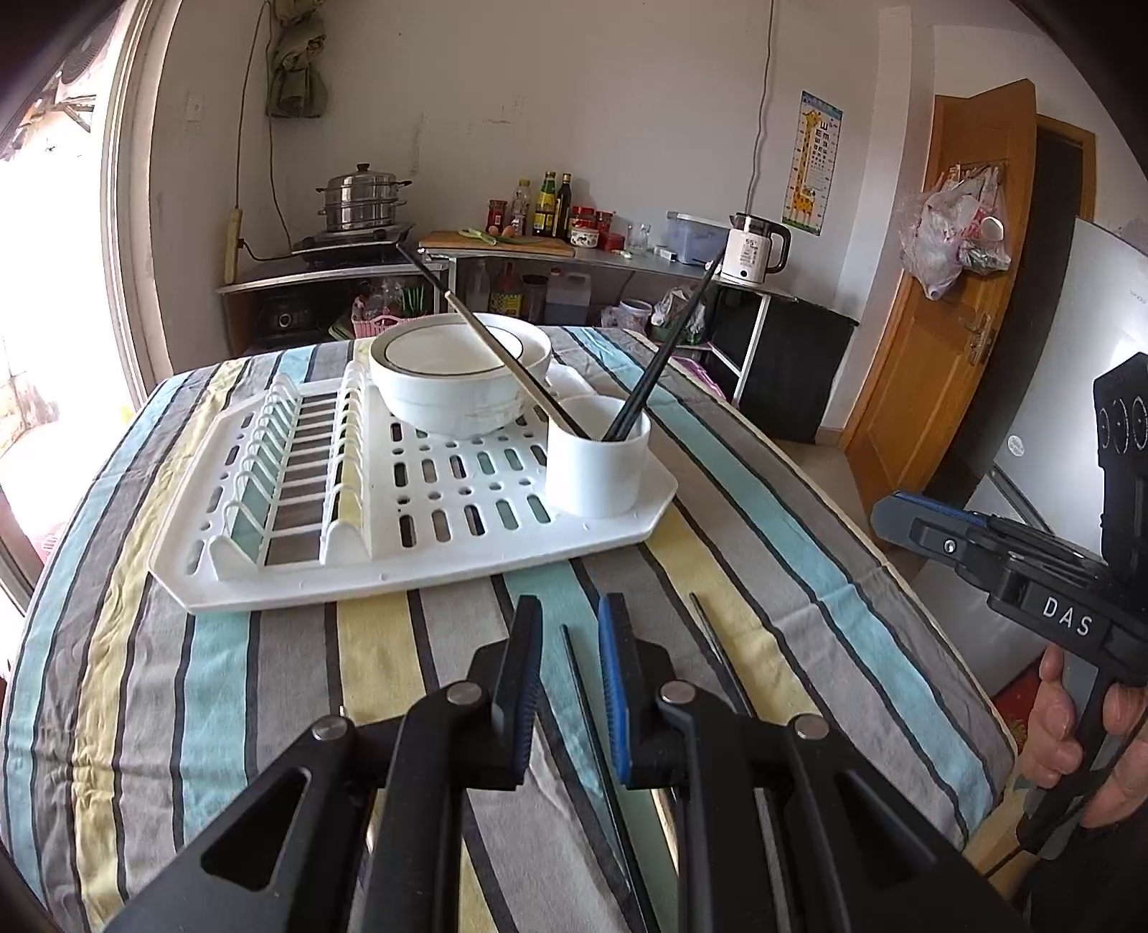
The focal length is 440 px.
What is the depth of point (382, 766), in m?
0.063
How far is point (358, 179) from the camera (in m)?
0.948
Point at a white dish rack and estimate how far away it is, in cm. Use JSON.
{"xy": [308, 497], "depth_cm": 28.7}
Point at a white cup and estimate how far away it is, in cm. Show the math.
Pixel: (592, 477)
Edges: (547, 450), (644, 464)
Apparent size = sqrt((644 - 547)^2 + (464 - 450)^2) = 98 px
True size: about 6.4 cm
Depth = focal length * true size / apparent size = 440 * 6.4 / 98 = 28.7 cm
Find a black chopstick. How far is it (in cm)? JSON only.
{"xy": [643, 383], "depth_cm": 30.0}
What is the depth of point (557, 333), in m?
0.615
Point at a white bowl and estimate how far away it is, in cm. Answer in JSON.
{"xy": [440, 380], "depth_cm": 29.2}
